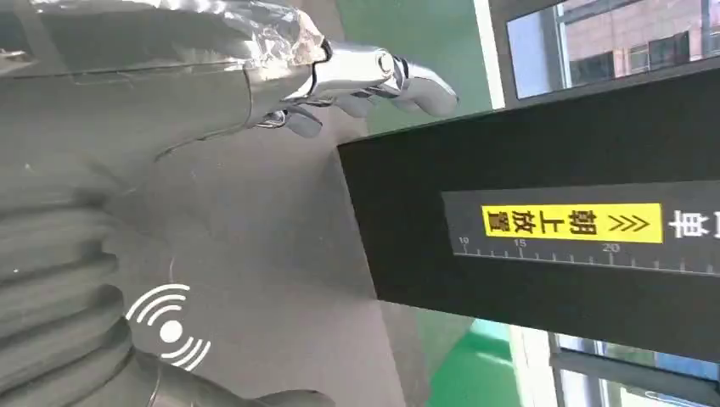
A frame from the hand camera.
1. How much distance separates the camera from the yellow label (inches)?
7.0
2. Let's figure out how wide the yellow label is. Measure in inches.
0.7
